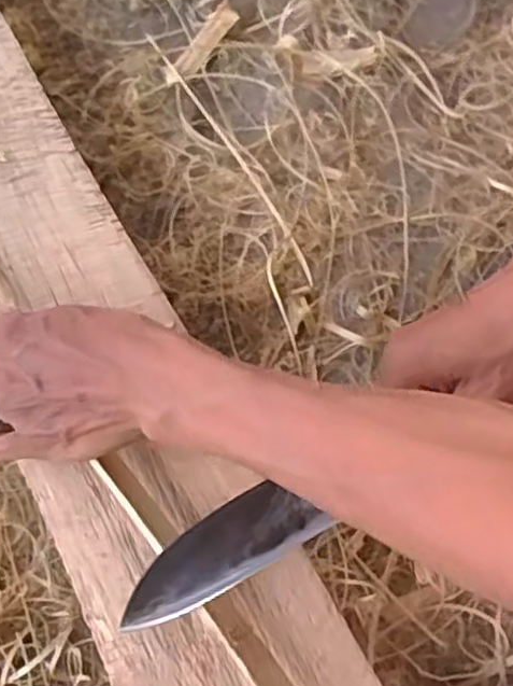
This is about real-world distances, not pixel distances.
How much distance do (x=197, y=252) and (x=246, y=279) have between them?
45mm

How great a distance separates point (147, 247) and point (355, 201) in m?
0.163

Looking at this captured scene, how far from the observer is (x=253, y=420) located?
324 millimetres

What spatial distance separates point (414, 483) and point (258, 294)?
0.329 m

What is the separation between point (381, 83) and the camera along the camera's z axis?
620mm

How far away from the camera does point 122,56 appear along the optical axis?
2.116 feet

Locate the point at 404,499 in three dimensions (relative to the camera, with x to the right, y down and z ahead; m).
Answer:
(0.052, 0.055, 0.260)

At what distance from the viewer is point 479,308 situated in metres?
0.372

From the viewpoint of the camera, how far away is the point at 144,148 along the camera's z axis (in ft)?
2.015

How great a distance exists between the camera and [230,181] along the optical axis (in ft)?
1.987

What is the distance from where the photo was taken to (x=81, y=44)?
26.13 inches

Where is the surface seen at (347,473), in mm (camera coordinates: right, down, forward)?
(35, 51, 285)

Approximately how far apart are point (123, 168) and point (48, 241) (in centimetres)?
14.0

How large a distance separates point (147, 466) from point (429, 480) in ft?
0.697

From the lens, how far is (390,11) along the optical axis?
661mm

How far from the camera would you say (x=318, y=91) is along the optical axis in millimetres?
621

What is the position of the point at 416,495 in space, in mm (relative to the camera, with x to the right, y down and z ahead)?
(56, 54, 258)
